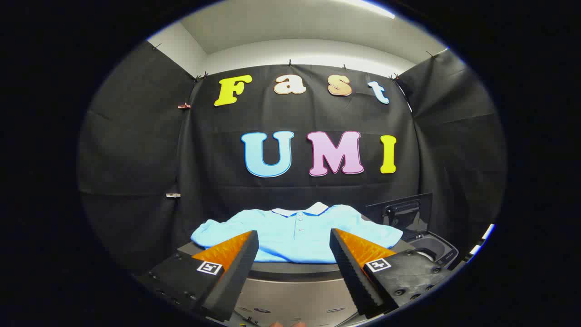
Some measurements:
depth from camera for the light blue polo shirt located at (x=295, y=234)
about 25.0 cm

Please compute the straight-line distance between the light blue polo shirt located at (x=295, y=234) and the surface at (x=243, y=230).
about 10.4 cm

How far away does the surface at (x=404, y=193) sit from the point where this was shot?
about 87.1 cm

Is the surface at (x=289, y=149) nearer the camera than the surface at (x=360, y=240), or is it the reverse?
the surface at (x=360, y=240)

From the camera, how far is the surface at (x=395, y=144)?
about 87.7 cm

